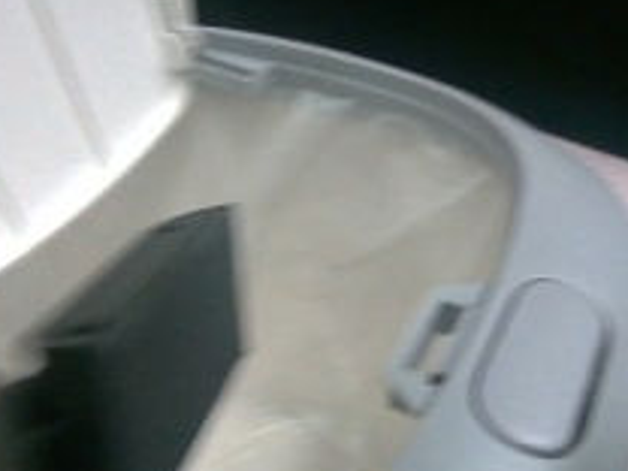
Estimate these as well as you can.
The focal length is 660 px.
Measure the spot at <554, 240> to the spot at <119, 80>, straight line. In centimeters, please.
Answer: about 13.6 cm
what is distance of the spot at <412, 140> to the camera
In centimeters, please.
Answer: about 21.3 cm
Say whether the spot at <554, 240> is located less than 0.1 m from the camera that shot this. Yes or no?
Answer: no
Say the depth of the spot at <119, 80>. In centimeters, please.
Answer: about 20.5 cm
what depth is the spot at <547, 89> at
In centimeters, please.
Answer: about 68.6 cm
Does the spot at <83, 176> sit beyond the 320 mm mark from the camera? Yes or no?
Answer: no
